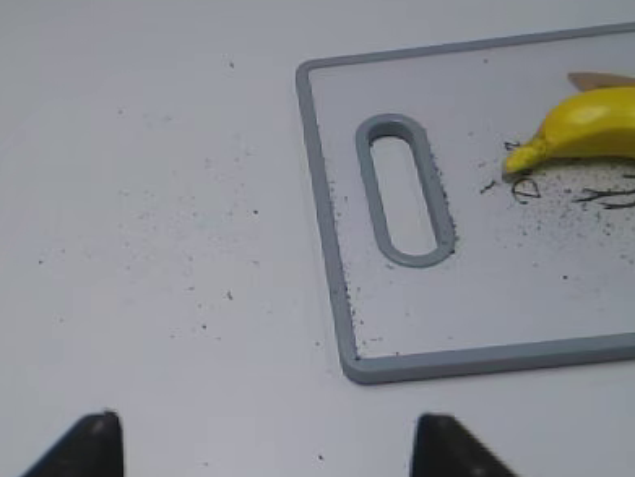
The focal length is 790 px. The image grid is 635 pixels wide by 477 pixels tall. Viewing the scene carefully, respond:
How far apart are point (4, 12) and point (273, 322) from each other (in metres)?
0.332

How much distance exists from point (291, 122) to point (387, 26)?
0.108 metres

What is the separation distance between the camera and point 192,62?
0.519m

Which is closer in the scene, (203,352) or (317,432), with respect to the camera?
(317,432)

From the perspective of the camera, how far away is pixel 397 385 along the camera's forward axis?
36.8 centimetres

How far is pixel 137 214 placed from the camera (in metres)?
0.436

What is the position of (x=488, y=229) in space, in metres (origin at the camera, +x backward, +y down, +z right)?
(-0.416, -0.004, 0.086)

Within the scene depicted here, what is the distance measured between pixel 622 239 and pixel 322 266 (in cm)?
14.8

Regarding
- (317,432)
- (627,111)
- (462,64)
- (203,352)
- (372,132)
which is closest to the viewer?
(317,432)

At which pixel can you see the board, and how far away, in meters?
(491, 304), 0.388 meters

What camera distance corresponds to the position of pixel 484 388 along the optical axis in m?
0.367

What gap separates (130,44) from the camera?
0.532 metres

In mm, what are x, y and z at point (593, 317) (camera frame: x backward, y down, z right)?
(-383, 37, 127)

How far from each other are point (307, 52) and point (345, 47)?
2.4 centimetres

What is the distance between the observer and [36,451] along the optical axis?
1.145 ft

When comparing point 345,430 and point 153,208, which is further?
point 153,208

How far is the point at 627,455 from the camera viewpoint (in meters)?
0.348

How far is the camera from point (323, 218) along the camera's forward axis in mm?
427
